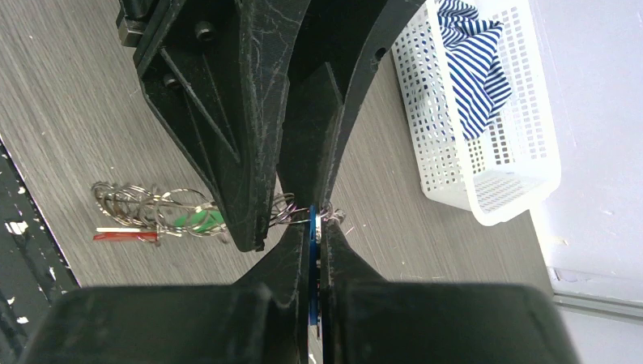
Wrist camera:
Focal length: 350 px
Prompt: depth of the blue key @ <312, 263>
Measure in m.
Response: Roughly 0.097 meters

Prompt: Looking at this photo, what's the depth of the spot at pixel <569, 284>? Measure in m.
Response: Roughly 0.729 meters

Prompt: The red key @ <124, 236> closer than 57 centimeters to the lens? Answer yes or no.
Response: Yes

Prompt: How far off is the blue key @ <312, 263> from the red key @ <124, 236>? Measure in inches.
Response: Roughly 10.1 inches

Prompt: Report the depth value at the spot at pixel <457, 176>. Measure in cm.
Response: Roughly 43.3 centimeters

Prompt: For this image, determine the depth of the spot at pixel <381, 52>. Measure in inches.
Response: Roughly 5.3 inches

